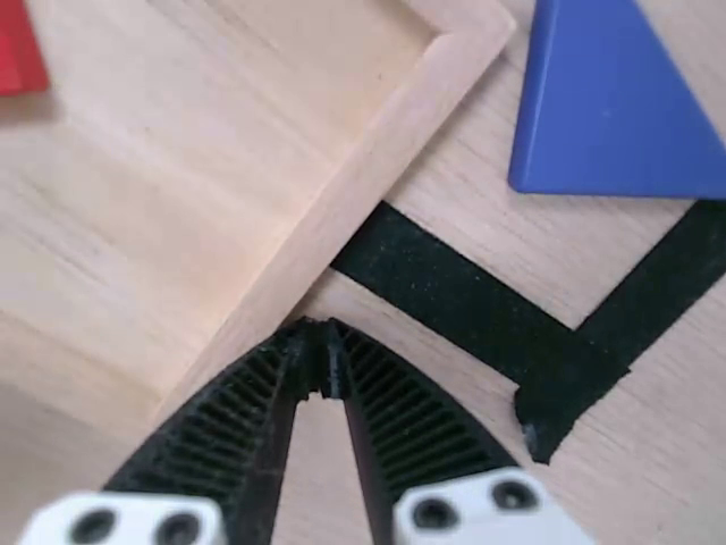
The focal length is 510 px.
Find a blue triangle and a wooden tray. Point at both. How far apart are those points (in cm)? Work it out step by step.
Blue triangle: at (610, 124), depth ~ 9.5 cm
Wooden tray: at (212, 142), depth ~ 10.3 cm
Gap in the image plane ~ 7.6 cm
Depth gap = 10.3 - 9.5 = 0.8 cm
Straight-line distance = sqrt(gap in the image plane**2 + depth gap**2) = sqrt(7.6**2 + 0.8**2) = 7.6 cm
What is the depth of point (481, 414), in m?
0.133
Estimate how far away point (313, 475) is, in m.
0.139
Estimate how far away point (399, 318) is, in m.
0.121
